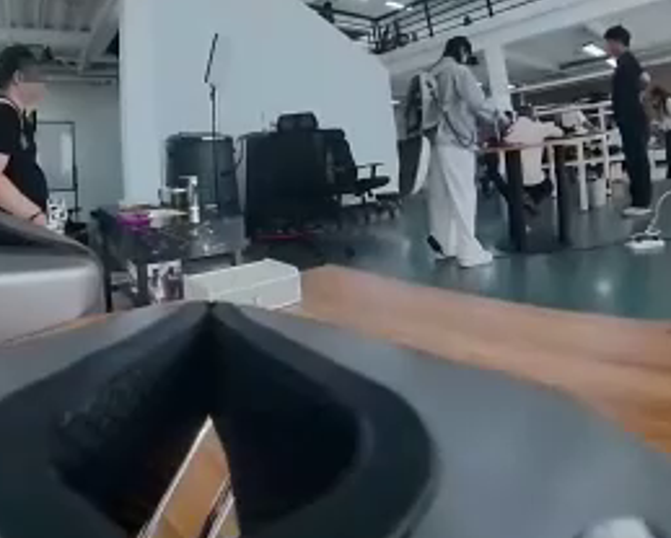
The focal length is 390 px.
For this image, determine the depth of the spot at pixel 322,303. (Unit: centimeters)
Depth: 100.3 centimeters.
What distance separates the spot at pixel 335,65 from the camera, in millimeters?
It's about 4457 millimeters away.
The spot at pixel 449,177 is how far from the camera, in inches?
104.6 inches or so.
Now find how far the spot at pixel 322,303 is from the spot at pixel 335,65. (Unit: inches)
Around 169.0 inches.
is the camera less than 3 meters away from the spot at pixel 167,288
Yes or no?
yes
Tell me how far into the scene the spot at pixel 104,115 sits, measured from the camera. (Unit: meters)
Somewhere near 4.014 meters.
